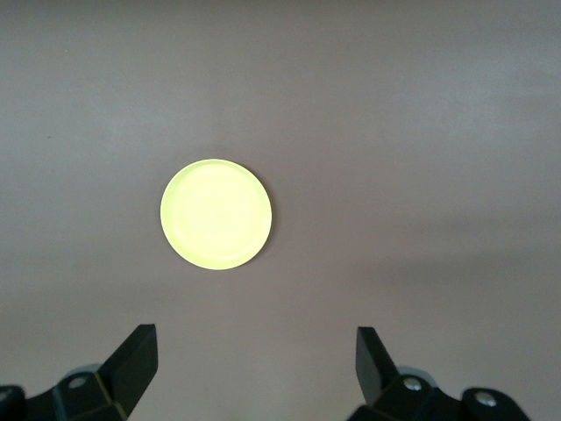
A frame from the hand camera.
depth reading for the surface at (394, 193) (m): 0.551
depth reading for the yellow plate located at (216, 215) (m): 0.565
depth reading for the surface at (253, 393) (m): 0.616
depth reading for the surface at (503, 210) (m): 0.546
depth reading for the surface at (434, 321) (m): 0.578
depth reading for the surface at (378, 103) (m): 0.532
